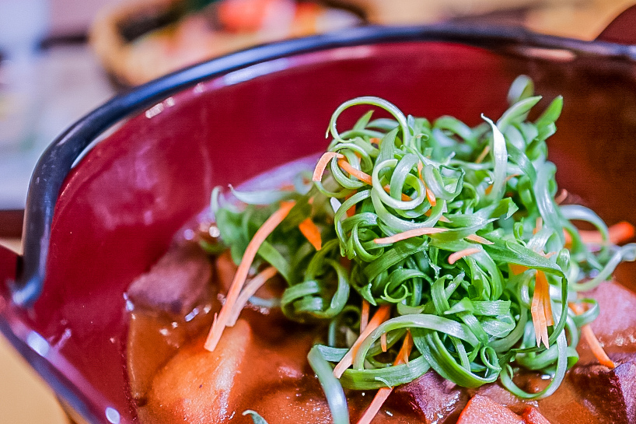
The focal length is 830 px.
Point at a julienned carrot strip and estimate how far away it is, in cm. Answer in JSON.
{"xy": [244, 272], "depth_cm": 23.3}
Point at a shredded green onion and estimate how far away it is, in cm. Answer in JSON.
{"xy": [421, 268], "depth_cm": 21.8}
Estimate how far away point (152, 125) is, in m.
0.24
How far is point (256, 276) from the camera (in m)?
0.24
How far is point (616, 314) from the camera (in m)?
0.24
